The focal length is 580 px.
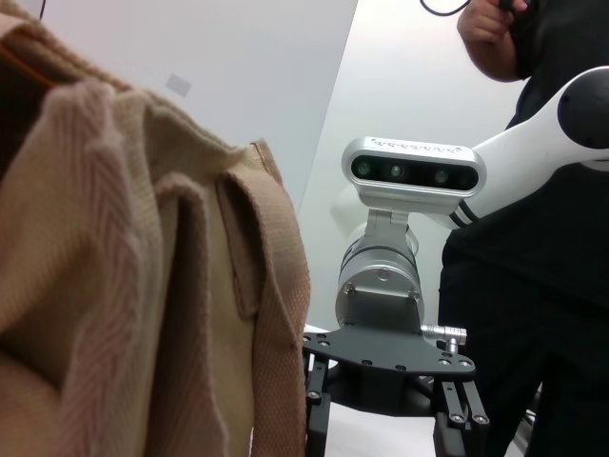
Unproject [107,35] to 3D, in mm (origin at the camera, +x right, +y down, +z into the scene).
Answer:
(-232, -238, 712)

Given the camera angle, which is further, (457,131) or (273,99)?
(457,131)

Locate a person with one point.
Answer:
[519, 214]

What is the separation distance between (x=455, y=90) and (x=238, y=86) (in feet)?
2.182

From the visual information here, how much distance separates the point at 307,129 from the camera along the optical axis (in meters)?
0.725

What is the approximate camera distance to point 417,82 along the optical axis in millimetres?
1222

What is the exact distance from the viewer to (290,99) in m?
0.724

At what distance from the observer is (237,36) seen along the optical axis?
0.712 metres

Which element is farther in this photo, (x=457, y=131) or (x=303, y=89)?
(x=457, y=131)

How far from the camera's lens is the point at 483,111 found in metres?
1.245

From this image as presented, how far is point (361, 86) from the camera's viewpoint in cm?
120.7

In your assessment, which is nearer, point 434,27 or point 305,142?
point 305,142

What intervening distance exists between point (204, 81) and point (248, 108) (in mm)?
63

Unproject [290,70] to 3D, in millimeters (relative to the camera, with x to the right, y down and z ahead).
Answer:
(-9, -198, 720)

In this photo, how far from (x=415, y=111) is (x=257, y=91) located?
59.5 cm

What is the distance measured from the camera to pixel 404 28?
1207mm

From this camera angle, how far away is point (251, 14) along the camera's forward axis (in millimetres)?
708

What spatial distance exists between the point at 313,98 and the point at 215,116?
12.4cm
